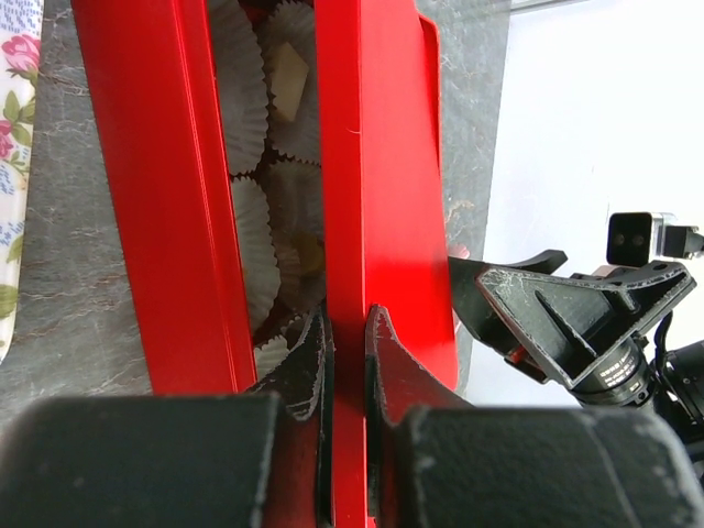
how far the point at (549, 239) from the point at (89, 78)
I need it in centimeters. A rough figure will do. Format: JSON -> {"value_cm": 66}
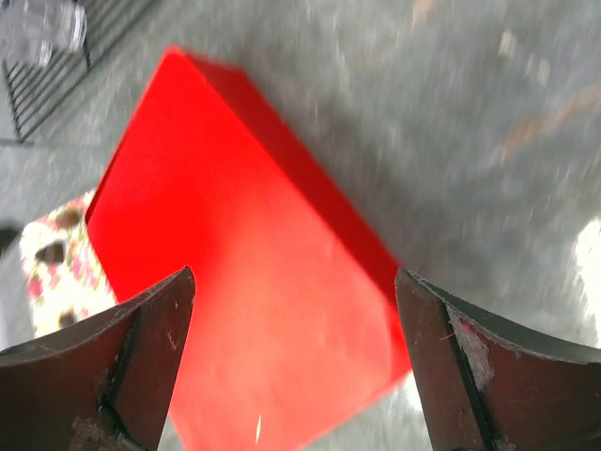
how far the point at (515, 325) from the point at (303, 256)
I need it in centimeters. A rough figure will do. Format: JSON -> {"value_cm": 12}
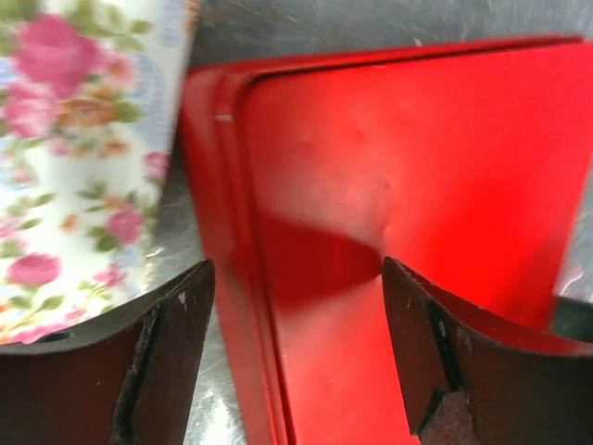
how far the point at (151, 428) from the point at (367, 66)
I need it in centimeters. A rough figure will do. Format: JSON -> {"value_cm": 12}
